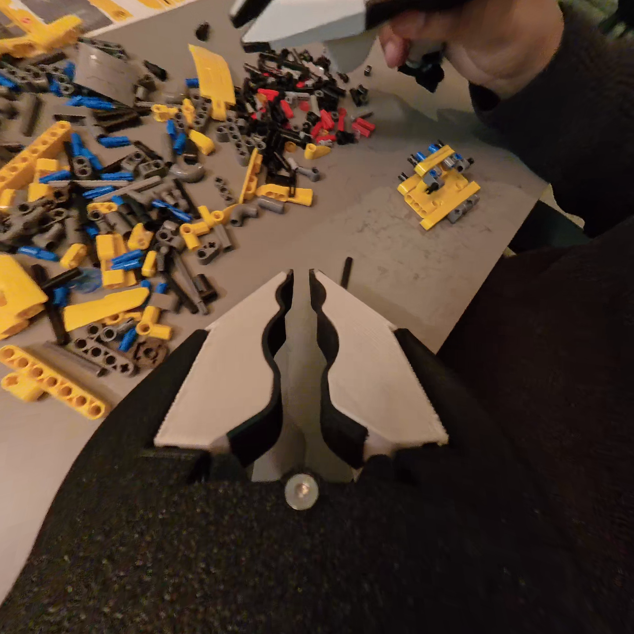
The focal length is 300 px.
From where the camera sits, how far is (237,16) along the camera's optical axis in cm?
14.8

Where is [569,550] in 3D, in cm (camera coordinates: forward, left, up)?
(14.1, -10.9, -10.1)

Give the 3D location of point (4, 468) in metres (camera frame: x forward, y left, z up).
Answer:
(0.124, 0.135, -0.064)

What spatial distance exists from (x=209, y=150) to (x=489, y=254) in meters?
0.22

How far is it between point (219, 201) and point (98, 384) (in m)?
0.13

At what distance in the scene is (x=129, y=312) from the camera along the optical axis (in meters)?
0.15

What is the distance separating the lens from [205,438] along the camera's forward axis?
65 mm

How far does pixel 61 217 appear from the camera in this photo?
0.15 m

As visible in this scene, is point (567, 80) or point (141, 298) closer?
point (141, 298)

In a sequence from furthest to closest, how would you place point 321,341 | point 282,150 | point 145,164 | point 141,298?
1. point 282,150
2. point 145,164
3. point 141,298
4. point 321,341

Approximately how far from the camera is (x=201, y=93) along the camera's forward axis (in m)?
0.20

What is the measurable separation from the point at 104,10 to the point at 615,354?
0.42m

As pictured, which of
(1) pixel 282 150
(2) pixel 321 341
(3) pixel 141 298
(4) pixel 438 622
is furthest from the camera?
(1) pixel 282 150

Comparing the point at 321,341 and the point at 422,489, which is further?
the point at 321,341

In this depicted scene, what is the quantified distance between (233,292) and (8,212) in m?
0.12

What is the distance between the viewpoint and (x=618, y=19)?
1.39m

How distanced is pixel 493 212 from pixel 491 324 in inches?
3.84

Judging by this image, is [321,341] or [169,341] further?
[169,341]

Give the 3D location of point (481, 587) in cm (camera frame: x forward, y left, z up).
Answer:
(4.5, -2.3, -3.8)

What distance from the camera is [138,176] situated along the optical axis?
0.588ft

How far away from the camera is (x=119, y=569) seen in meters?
0.04

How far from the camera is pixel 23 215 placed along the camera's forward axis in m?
0.14

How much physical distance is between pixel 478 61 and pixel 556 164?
12.1 cm
